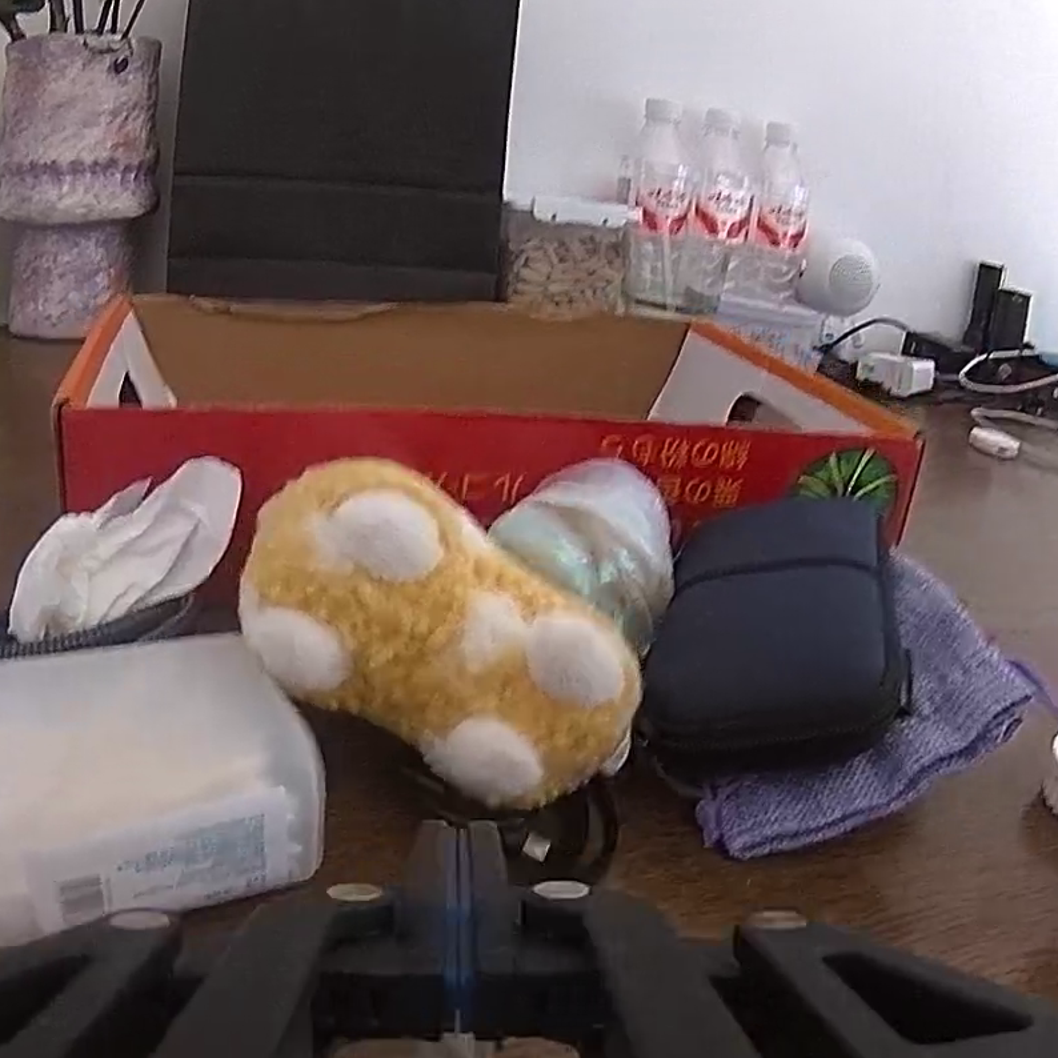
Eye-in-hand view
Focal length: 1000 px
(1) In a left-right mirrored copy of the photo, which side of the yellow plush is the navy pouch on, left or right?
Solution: left
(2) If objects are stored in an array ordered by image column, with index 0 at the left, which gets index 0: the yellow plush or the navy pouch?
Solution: the yellow plush
